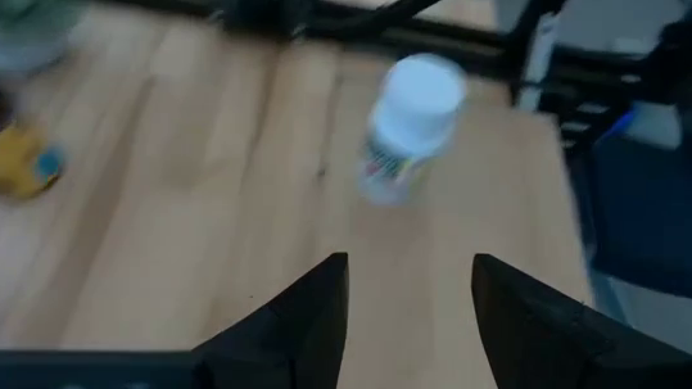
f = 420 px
1. The white-capped bottle seen at (407,122): does the gripper go up or down in its camera picture to point straight at it?
[A] down
[B] up
B
2. How far must the end effector move forward until its tips are level with the white-capped bottle seen at (407,122)?
[A] 25 centimetres
[B] 15 centimetres
[C] 43 centimetres
B
